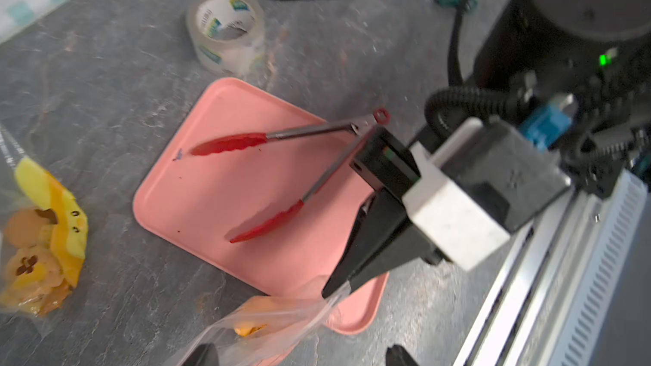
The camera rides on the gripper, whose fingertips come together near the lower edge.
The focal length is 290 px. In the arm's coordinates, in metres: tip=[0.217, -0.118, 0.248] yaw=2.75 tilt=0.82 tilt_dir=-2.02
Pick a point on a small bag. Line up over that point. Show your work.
Small bag: pixel (267, 328)
Spot straight below the gripper: (289, 336)
Error right in the image ≈ -0.015 m
Error up in the image ≈ 0.005 m
Image right, in the arm's axes = (cos(yaw), sin(yaw)) = (cos(2.75), sin(2.75)) = (-0.924, 0.382)
Image up, in the arm's axes = (-sin(yaw), cos(yaw)) = (-0.382, -0.924)
Move = error right × image right + error up × image up = -0.015 × (-0.924, 0.382) + 0.005 × (-0.382, -0.924) = (0.012, -0.010) m
Target = tip + move = (0.217, -0.118) + (0.012, -0.010) = (0.229, -0.128) m
Distance to move = √(0.012² + (-0.010)²) = 0.016 m
Lined up already (within 0.02 m)? 0.016 < 0.02, so yes
